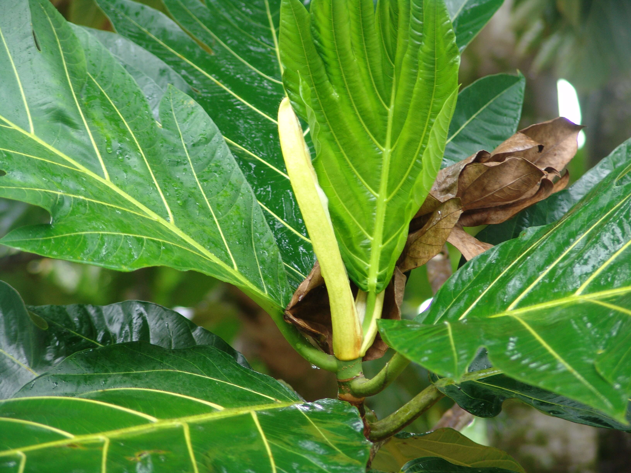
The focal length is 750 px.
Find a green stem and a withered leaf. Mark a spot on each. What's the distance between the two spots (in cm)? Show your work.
Green stem: pixel (296, 337), depth ≈ 51.9 cm
Withered leaf: pixel (318, 311), depth ≈ 53.0 cm
Gap in the image plane ≈ 2.3 cm
Depth gap = 53.0 - 51.9 = 1.1 cm
Total distance = √(gap in the image plane² + depth gap²) = √(2.3² + 1.1²) = 2.5 cm
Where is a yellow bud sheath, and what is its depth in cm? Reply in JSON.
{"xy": [320, 233], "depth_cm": 47.0}
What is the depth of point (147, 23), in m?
0.665
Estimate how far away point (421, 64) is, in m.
0.471
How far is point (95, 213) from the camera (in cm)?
48.4
